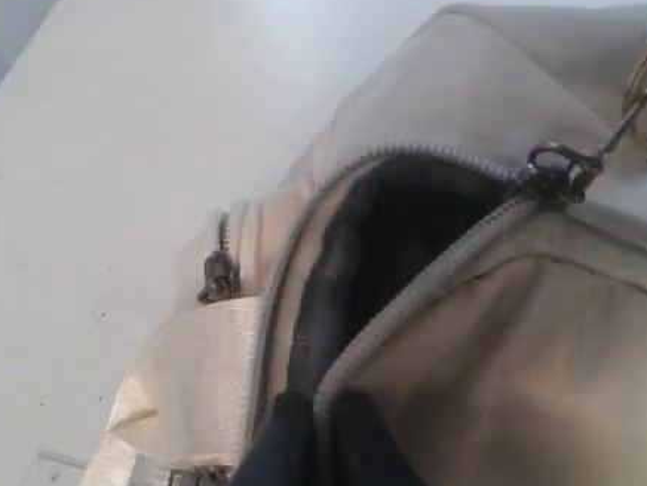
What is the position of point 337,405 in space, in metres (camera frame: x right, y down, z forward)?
(0.002, 0.024, 0.110)

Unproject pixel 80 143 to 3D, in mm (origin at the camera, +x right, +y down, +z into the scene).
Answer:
(-159, -65, 478)

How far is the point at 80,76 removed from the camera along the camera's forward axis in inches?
20.11

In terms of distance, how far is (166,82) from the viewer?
1.626 ft

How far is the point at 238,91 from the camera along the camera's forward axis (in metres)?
0.482

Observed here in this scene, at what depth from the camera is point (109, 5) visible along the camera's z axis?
0.547m

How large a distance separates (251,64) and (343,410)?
41.5cm

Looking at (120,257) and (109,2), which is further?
(109,2)

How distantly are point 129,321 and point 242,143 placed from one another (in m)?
0.132

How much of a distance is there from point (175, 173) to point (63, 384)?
143 mm

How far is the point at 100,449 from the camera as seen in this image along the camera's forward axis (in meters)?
0.355

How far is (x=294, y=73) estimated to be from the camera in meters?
0.482

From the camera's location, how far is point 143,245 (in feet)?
1.403

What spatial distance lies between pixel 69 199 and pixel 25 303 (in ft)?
0.237

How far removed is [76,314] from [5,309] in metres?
0.045

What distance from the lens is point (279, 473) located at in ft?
0.293

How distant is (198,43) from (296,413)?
444 millimetres

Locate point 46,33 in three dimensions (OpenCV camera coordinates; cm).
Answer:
(-20.4, -15.4, 54.1)

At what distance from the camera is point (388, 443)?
98mm
